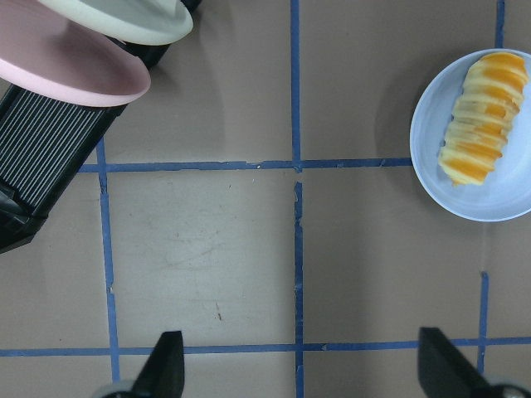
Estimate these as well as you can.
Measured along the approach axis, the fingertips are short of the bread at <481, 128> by 28.1 cm.
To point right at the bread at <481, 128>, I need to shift 22.2 cm right and 10.7 cm up.
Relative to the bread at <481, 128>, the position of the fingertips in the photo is lower.
